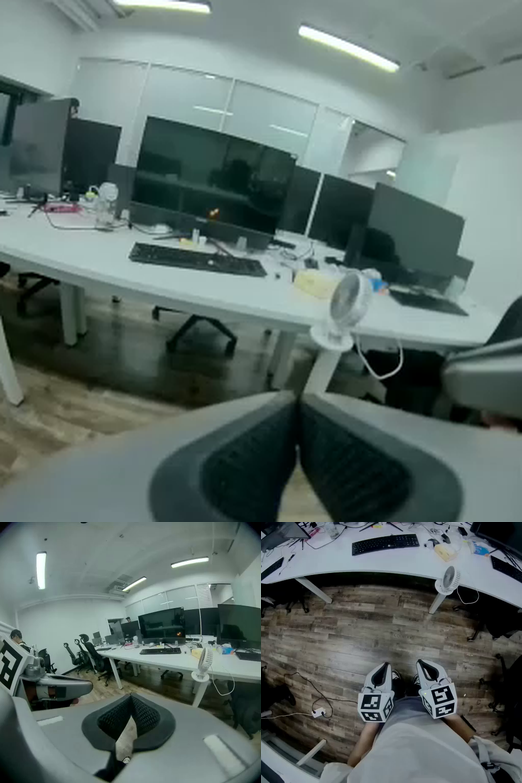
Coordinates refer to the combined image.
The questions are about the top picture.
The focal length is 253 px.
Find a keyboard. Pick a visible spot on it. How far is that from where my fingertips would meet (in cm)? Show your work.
Where the fingertips would meet: pixel (309, 384), depth ≈ 11.0 cm
Keyboard: pixel (198, 261), depth ≈ 78.4 cm
Forward = object depth - fingertip depth = 78.4 - 11.0 = 67.4 cm
Right of the fingertips ≈ -30.7 cm
Down from the fingertips ≈ -7.7 cm
Distance = √(forward² + right² + down²) = √(67.4² + (-30.7)² + (-7.7)²) = 74.5 cm
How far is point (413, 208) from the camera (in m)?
1.138
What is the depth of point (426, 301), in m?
1.078
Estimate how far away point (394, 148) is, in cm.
344.6
